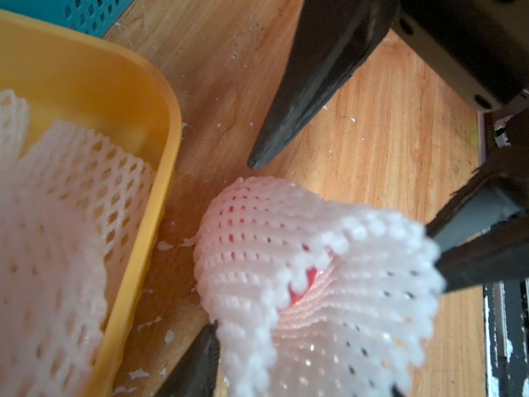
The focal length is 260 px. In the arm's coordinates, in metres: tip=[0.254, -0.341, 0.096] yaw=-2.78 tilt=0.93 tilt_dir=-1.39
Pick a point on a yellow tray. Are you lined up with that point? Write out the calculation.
Yellow tray: at (86, 82)
Spot straight below the gripper: (251, 327)
Offset right in the image: about -0.113 m
Offset up in the image: about 0.127 m
Image right, in the arm's axes = (cos(yaw), sin(yaw)) = (cos(-2.78), sin(-2.78)) = (-0.935, -0.354)
Image up, in the arm's axes = (-sin(yaw), cos(yaw)) = (0.354, -0.935)
Move = offset right * image right + offset up * image up = -0.113 * (-0.935, -0.354) + 0.127 * (0.354, -0.935) = (0.151, -0.079) m
New position = tip + move = (0.254, -0.341) + (0.151, -0.079) = (0.405, -0.420) m
Length of the move = sqrt(0.151^2 + (-0.079)^2) = 0.170 m
Lined up (within 0.02 m)? 0.170 >= 0.02, so no
